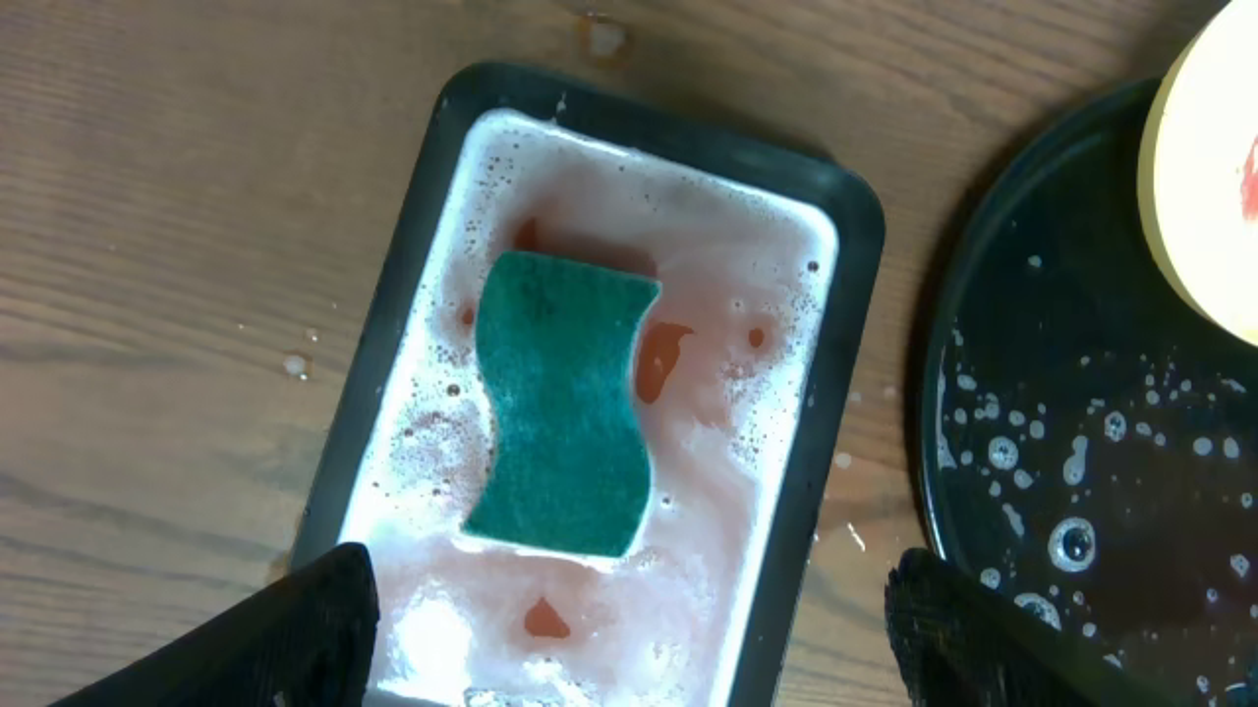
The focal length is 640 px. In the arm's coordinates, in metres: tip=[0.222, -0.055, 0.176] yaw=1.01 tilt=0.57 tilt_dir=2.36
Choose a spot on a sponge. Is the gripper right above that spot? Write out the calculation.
Sponge: pixel (561, 503)
Spot straight below the gripper: (572, 475)
Offset right in the picture ≈ -0.005 m
Offset up in the picture ≈ -0.011 m
Picture right, in the arm's axes = (cos(yaw), sin(yaw)) = (cos(1.01), sin(1.01)) = (0.532, 0.847)
Picture up, in the arm's axes = (-sin(yaw), cos(yaw)) = (-0.847, 0.532)
Move = offset right * picture right + offset up * picture up = -0.005 * (0.532, 0.847) + (-0.011) * (-0.847, 0.532) = (0.007, -0.010) m
Goal = tip + move = (0.222, -0.055) + (0.007, -0.010) = (0.229, -0.065) m
Distance to move = sqrt(0.007^2 + (-0.010)^2) = 0.012 m
Lined up (within 0.02 m)? 0.012 < 0.02, so yes
